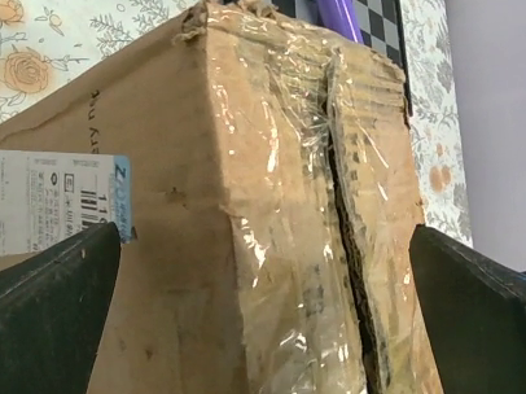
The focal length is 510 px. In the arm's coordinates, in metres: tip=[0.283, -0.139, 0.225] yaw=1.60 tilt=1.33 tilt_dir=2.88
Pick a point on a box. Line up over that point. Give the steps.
Box: at (267, 355)
Going straight down, the gripper lands at: (265, 237)
Gap right in the image ≈ -0.012 m
Gap up in the image ≈ -0.033 m
Image right, in the arm's axes = (cos(yaw), sin(yaw)) = (cos(1.60), sin(1.60)) = (-0.029, 1.000)
Image up, in the arm's axes = (-sin(yaw), cos(yaw)) = (-1.000, -0.029)
Move = gap right × image right + gap up × image up = -0.012 × (-0.029, 1.000) + (-0.033) × (-1.000, -0.029) = (0.033, -0.011) m
Target = tip + move = (0.283, -0.139) + (0.033, -0.011) = (0.316, -0.150) m
Distance to move = √(0.033² + (-0.011)²) = 0.035 m
Lined up before the move (within 0.02 m)? 0.035 ≥ 0.02, so no
